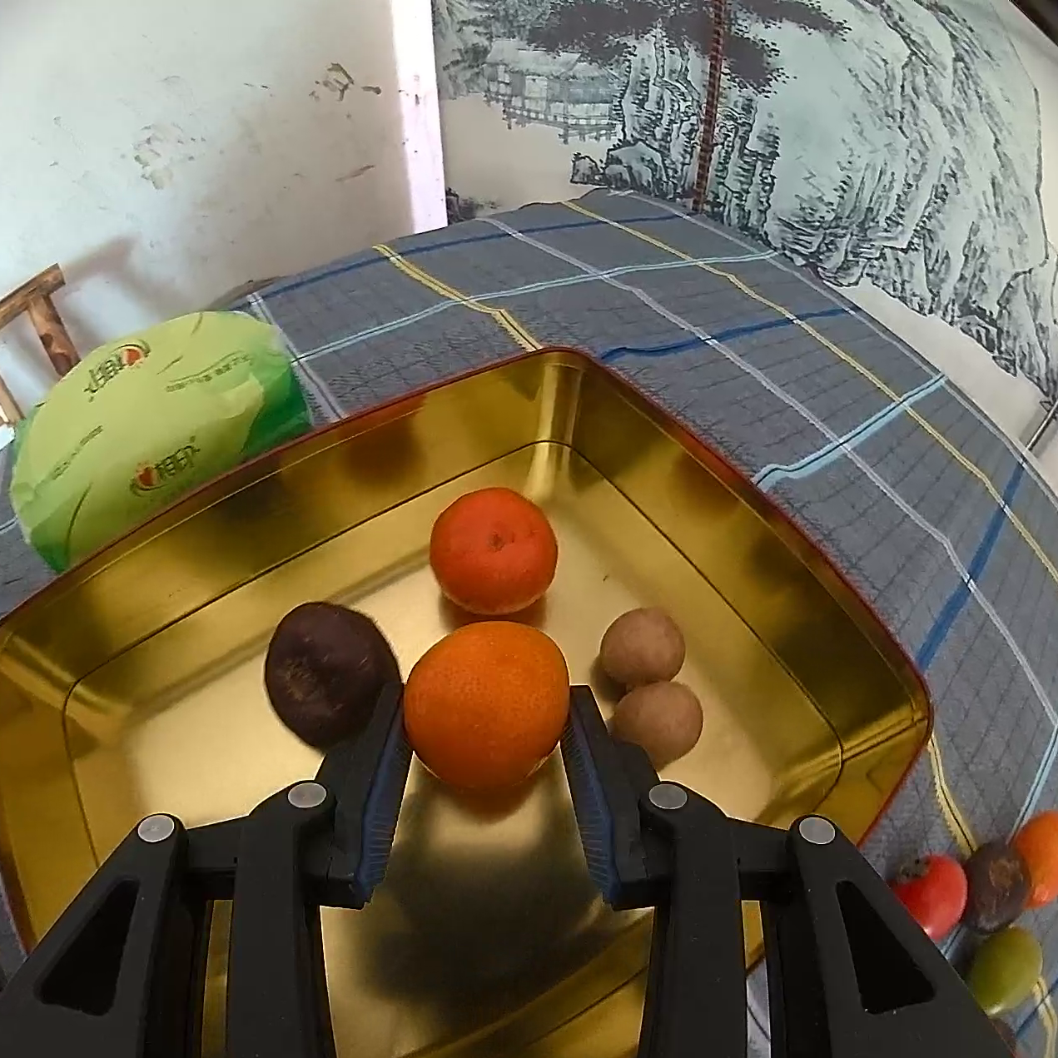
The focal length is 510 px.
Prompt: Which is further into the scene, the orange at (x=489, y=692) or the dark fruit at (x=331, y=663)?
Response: The dark fruit

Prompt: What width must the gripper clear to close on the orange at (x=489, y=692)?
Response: About 36 mm

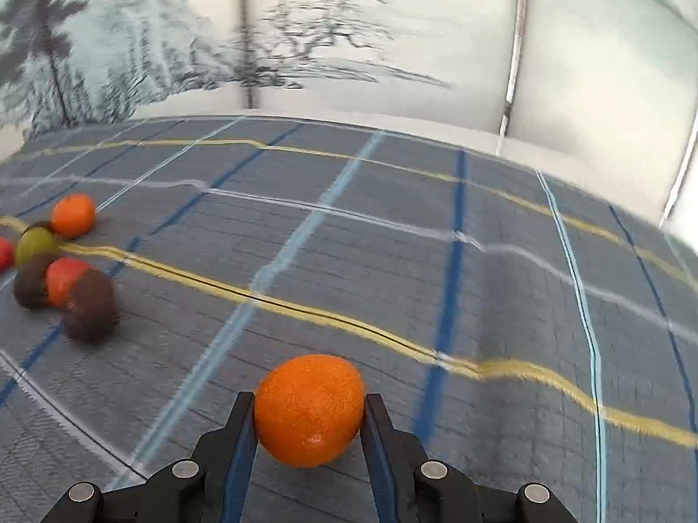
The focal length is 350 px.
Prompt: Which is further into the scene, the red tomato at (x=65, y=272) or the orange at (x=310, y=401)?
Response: The red tomato

